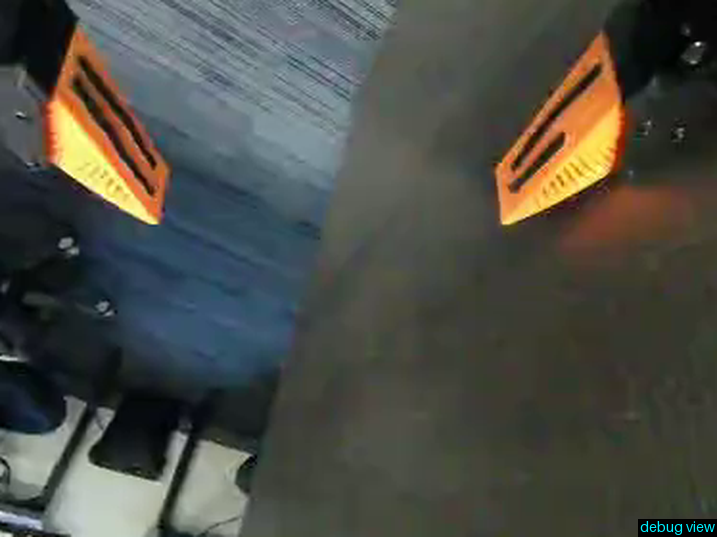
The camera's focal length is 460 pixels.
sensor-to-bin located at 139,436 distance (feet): 7.9
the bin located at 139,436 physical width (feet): 1.1
